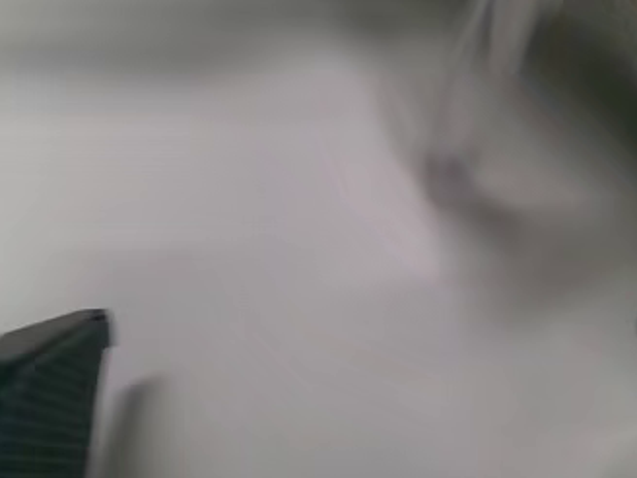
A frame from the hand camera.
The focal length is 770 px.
### I'd like to know the distance between point (x=323, y=2) and point (x=424, y=403). Measure in centimetres.
9.2

### I'd like to know the distance between point (x=354, y=164) and point (x=80, y=372). Measure in centimetres.
7.5

### I'd like to know the distance between point (x=461, y=341) and point (x=399, y=168). Measure in centimetres.
3.9

